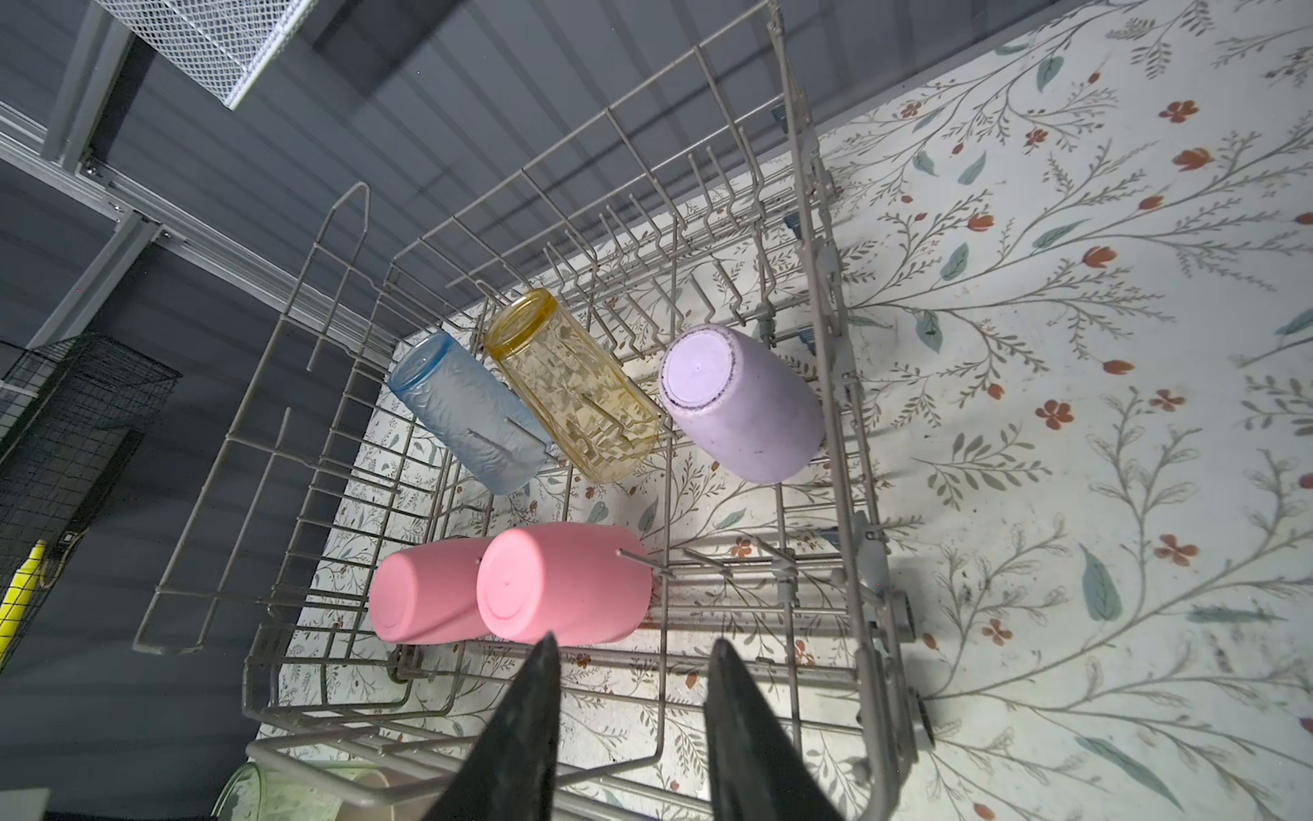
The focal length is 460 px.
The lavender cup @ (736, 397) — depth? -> The camera is 23.8 centimetres from the lavender cup @ (736, 397).
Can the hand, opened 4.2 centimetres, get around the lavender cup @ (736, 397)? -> No.
